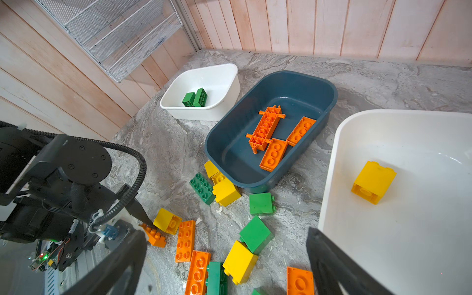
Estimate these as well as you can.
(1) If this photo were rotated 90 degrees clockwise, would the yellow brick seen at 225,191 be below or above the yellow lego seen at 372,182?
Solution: above
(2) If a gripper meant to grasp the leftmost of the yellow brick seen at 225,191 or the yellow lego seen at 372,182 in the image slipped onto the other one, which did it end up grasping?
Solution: the yellow lego
